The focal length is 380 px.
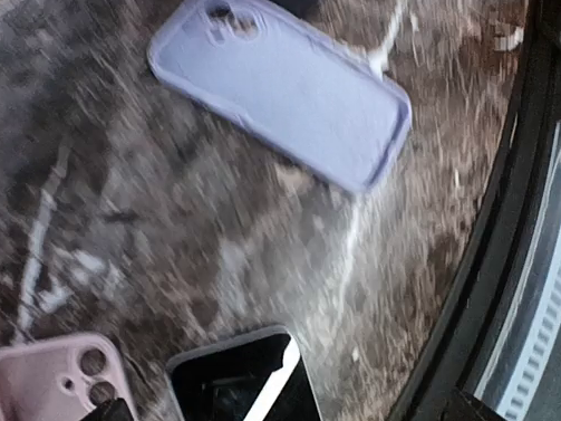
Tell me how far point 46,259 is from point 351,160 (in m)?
0.180

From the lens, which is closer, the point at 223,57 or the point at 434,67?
the point at 223,57

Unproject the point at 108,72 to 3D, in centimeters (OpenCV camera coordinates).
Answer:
(-9.9, -8.0, 19.6)

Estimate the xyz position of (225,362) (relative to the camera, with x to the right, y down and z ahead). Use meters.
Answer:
(-0.028, 0.076, 0.182)

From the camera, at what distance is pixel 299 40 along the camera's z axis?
0.740 feet

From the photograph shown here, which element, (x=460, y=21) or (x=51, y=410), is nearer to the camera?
(x=51, y=410)

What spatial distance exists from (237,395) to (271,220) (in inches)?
3.73

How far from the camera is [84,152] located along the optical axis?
0.187m

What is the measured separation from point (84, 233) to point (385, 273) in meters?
0.169

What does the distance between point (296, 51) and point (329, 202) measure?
96 mm

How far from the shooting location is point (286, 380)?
0.616ft

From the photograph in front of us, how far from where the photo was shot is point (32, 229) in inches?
6.87

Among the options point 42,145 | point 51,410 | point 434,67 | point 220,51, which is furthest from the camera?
point 434,67

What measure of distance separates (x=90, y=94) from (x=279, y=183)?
119 millimetres

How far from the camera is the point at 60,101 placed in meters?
0.187

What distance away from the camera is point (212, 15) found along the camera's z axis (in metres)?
0.214

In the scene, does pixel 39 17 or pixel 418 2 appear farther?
pixel 418 2

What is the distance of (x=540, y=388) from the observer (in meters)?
0.234

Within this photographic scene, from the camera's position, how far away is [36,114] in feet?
0.599

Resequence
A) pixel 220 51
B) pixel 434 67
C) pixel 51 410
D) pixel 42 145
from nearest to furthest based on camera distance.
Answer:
pixel 51 410 < pixel 42 145 < pixel 220 51 < pixel 434 67

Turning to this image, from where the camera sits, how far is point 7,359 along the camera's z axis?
0.158 m

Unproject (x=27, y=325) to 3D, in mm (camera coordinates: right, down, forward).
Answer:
(-134, 60, 166)

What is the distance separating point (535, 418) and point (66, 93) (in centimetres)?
40.6
